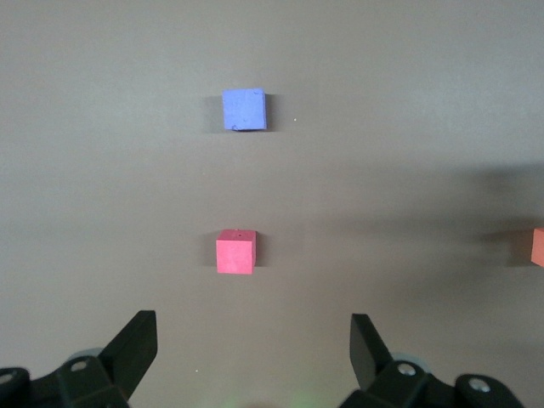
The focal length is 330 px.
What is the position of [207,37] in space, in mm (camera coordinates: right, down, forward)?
(-108, -274, 528)

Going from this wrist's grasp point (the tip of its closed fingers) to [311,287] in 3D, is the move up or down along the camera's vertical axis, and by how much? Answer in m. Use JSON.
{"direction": "down", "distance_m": 0.087}

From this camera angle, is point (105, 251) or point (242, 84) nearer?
point (242, 84)

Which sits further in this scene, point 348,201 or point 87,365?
point 348,201

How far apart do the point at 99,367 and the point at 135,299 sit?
588 millimetres

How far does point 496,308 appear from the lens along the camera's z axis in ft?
1.997

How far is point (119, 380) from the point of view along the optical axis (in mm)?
118

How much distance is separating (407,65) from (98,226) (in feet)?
1.991

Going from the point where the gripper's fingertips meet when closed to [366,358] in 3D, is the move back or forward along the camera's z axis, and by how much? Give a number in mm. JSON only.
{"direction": "back", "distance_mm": 40}

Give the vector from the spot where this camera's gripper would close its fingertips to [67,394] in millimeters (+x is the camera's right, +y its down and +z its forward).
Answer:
(-48, -10, -73)

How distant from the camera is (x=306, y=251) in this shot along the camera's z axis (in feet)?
1.968

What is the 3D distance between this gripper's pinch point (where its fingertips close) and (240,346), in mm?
533

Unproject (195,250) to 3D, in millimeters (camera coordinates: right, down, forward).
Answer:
(-146, 79, 609)

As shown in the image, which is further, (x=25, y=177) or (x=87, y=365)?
(x=25, y=177)

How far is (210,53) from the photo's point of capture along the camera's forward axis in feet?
1.751

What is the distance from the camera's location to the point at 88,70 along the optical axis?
54.7 cm

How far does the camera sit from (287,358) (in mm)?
651

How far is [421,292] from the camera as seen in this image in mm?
608

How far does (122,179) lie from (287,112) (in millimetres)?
314

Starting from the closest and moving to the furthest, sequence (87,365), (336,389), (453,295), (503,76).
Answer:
(87,365) < (503,76) < (453,295) < (336,389)

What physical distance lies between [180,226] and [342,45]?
16.22 inches

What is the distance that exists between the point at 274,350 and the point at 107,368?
0.584 metres

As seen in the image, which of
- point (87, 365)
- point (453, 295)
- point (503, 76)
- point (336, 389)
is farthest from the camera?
point (336, 389)

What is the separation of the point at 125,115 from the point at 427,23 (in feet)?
1.682

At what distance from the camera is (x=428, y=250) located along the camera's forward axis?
0.590m

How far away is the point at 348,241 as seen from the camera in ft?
1.945

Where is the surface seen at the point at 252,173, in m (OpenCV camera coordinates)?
(-0.039, -0.059, 0.574)
